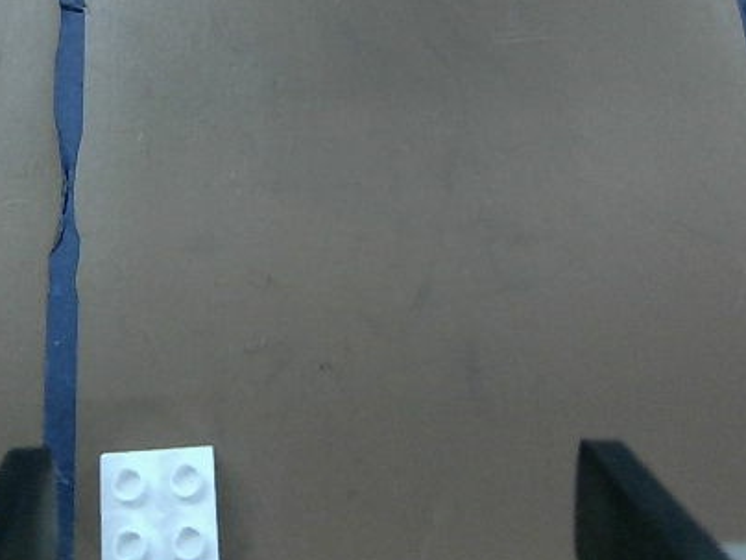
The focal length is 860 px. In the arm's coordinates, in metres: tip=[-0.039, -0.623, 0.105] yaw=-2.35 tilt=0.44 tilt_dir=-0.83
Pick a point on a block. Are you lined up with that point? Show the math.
Block: at (159, 529)
Where the gripper would land: (284, 458)
Offset right in the picture ≈ -0.035 m
Offset up in the picture ≈ -0.017 m
Picture right, in the arm's axes = (cos(yaw), sin(yaw)) = (cos(-2.35), sin(-2.35)) = (-0.703, -0.711)
Picture up, in the arm's axes = (-sin(yaw), cos(yaw)) = (0.711, -0.703)
Move = offset right · picture right + offset up · picture up = -0.035 · (-0.703, -0.711) + (-0.017) · (0.711, -0.703) = (0.013, 0.037) m
New position = tip + move = (-0.039, -0.623) + (0.013, 0.037) = (-0.026, -0.586) m
Length of the move = √(0.013² + 0.037²) = 0.039 m
Lined up (within 0.02 m)? 0.039 ≥ 0.02, so no
